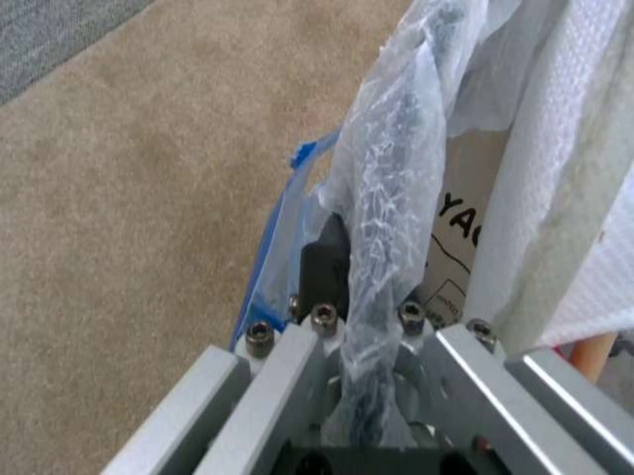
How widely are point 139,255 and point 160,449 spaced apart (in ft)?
1.078

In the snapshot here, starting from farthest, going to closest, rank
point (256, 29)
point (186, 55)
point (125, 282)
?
point (256, 29), point (186, 55), point (125, 282)

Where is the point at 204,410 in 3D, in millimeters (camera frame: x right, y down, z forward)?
(-24, 27, 69)

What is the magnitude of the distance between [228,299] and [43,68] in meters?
0.345

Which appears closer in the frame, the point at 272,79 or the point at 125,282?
the point at 125,282

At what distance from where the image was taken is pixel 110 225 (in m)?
0.352

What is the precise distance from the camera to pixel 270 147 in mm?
443

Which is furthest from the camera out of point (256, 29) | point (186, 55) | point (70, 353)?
point (256, 29)

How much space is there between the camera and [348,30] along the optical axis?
586 millimetres

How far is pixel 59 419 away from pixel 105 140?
242mm

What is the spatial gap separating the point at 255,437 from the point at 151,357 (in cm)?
29.3

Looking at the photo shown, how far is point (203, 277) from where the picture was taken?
0.352 metres

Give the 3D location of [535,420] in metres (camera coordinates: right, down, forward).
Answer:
(0.044, 0.027, 0.064)

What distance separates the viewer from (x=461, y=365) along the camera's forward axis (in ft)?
0.254

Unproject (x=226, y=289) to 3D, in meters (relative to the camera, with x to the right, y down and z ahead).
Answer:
(-0.098, 0.041, 0.353)

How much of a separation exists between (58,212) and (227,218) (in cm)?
17.7

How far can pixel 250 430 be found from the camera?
0.064 meters

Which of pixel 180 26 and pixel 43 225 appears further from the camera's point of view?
pixel 180 26

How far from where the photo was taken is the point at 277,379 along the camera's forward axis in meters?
0.075

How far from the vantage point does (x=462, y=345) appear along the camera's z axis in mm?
83

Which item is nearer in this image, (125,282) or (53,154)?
(125,282)

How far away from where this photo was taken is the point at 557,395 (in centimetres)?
7.1

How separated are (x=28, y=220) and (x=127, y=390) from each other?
17.8 centimetres
